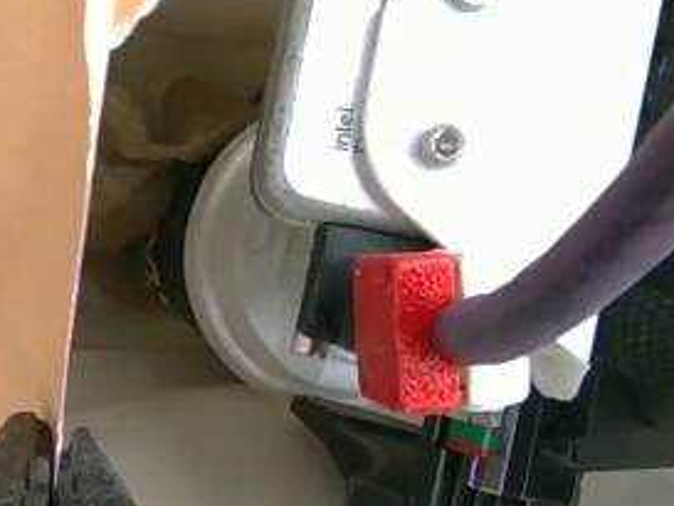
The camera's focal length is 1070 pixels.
Which is closer to the camera if you compare pixel (672, 452) and pixel (504, 43)? Pixel (504, 43)
Distance of pixel (660, 292) from camera < 9.1 centimetres? No
Give an estimate of the distance between pixel (672, 452) and pixel (660, 292). No need to be exact. Don't use digits. Five centimetres
Tell me the distance from the viewpoint to pixel (662, 401). No need to be exact. Don't use digits. Twenty-one centimetres
What's the camera's distance to pixel (374, 186)? No need to be exact. Don't use digits. Fourteen centimetres
In this picture, how far from the camera is pixel (460, 398)? No need to be exact. Don't use digits. Twelve centimetres
Tell me the distance between the camera and pixel (129, 164). No need to be exact. Don't use digits. Thirty-four centimetres
